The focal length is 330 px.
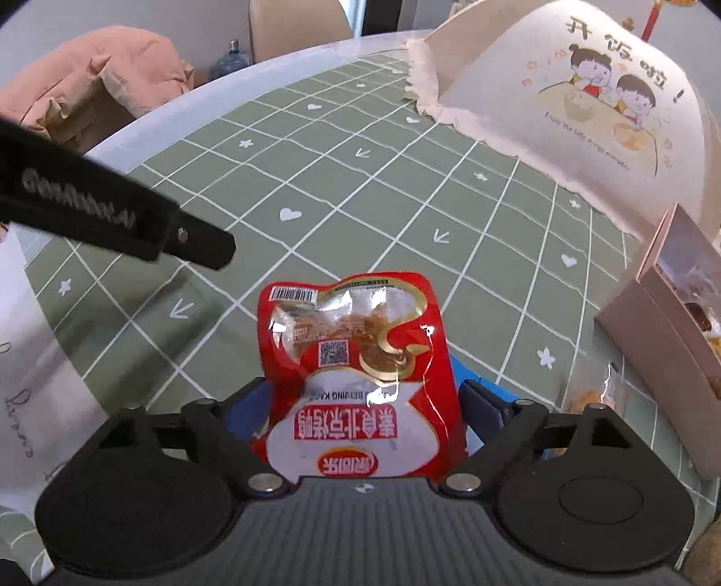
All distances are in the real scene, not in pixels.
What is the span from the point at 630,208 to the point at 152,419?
1.446 feet

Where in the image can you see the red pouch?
[356, 383]

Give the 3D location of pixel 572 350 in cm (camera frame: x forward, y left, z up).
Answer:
(19.5, -14.1, -3.1)

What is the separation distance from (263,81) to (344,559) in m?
0.48

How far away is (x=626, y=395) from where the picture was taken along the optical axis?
0.18 metres

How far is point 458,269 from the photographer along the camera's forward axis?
21.8 centimetres

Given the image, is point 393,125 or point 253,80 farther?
point 253,80

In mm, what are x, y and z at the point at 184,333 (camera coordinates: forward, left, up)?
(168, 100, -16)

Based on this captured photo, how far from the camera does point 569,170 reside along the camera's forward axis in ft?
1.01

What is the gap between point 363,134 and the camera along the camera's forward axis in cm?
29.6

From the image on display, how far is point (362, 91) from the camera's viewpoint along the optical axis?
361 mm

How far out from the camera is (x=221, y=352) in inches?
6.55

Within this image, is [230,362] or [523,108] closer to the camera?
[230,362]

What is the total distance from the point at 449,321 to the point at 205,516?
0.564 feet

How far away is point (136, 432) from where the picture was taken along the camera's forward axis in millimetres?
64

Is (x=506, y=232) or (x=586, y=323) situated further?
(x=506, y=232)

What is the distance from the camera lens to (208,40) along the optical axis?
137.4cm

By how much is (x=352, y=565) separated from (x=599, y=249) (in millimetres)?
326
